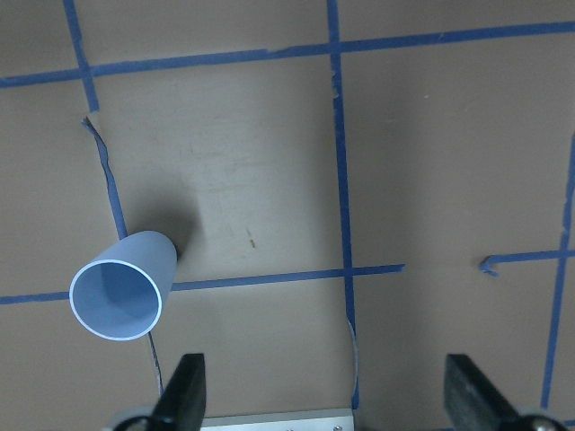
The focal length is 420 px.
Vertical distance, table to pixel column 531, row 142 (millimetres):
0
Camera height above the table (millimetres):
425
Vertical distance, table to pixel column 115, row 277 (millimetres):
41
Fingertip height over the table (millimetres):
292
